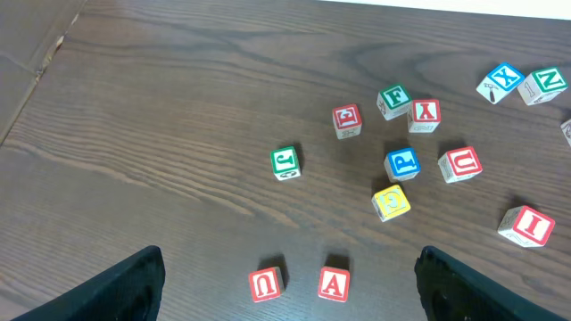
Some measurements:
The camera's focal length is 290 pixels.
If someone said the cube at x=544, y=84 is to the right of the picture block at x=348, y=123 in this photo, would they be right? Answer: Yes
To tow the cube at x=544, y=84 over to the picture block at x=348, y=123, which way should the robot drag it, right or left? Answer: Left
